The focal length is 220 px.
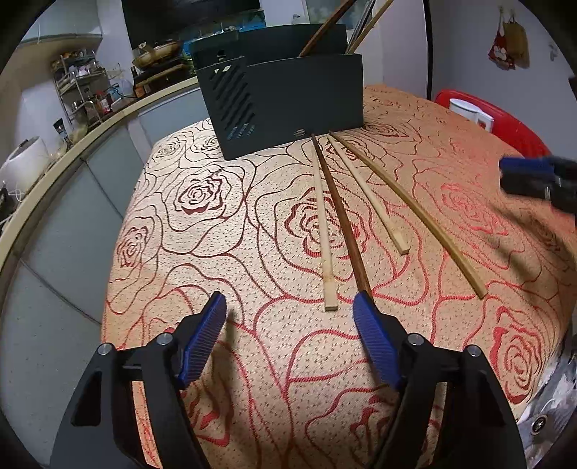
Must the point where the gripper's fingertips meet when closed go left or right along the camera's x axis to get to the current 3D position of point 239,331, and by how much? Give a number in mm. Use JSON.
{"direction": "left", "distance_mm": 28}

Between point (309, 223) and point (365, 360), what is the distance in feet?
0.352

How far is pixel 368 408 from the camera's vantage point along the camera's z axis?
8.2 centimetres

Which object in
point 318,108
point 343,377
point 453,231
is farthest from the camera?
point 318,108

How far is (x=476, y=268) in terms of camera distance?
4.64 inches

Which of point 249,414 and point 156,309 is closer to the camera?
point 249,414

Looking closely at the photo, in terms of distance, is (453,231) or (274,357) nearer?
(274,357)

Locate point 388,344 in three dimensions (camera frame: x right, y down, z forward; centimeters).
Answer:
(3.9, 4.0, 7.3)

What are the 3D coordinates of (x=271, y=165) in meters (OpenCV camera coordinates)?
(-0.019, -0.083, 0.239)

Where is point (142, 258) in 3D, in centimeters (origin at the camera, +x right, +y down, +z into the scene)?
(-13.6, 1.8, 17.5)

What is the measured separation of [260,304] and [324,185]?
0.124 m

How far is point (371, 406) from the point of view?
82 millimetres

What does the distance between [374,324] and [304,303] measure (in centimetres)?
4.9

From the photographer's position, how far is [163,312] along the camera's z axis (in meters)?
0.135

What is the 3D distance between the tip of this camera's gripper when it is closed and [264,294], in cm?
1.5

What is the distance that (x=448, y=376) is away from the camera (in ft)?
0.180

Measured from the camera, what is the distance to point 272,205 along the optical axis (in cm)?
19.2

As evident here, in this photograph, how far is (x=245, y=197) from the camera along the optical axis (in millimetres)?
206

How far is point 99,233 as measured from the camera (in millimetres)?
523

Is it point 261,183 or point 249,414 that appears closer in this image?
point 249,414

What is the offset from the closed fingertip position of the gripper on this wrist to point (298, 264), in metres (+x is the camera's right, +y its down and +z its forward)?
(0.007, -0.018, 0.017)

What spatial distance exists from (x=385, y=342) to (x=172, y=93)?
115.7 cm

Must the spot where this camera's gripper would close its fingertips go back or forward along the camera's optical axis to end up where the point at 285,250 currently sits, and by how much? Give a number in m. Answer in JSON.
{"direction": "forward", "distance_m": 0.027}

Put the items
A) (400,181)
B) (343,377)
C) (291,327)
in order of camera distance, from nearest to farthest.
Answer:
1. (343,377)
2. (291,327)
3. (400,181)

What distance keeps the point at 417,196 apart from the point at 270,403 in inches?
7.65

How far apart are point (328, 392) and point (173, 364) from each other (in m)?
0.075

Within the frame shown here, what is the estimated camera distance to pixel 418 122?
0.290m
